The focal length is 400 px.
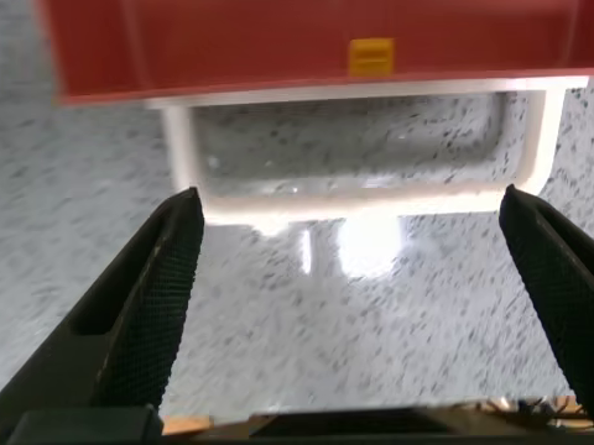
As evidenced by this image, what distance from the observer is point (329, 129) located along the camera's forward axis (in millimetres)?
186

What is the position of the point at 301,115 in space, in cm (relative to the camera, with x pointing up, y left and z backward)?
(4.9, -0.2, -18.4)

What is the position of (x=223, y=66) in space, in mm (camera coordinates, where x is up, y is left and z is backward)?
(68, 32, -175)

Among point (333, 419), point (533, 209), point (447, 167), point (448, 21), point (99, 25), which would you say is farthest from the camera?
point (333, 419)

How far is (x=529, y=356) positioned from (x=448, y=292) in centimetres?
7.1

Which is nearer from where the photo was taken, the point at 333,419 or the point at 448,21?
the point at 448,21

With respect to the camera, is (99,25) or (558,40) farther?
(558,40)

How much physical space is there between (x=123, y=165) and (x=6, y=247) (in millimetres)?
77

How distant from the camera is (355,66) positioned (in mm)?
140

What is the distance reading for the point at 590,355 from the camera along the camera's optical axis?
76mm

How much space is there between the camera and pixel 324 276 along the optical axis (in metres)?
0.212

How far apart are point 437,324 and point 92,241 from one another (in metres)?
0.190

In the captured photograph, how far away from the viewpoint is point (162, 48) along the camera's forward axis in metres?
0.173

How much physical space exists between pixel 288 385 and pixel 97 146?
0.543ft

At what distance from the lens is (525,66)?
0.171m

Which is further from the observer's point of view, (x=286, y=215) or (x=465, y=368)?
(x=465, y=368)

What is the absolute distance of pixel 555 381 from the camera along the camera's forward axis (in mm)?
237

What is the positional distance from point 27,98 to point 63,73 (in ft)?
0.265

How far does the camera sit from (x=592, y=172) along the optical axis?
19.1 cm

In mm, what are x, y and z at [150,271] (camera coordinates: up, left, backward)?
(-10, 31, -87)

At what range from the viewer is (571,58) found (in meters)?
0.167

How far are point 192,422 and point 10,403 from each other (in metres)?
0.208

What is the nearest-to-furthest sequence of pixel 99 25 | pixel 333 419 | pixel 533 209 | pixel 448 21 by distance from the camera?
pixel 533 209, pixel 99 25, pixel 448 21, pixel 333 419
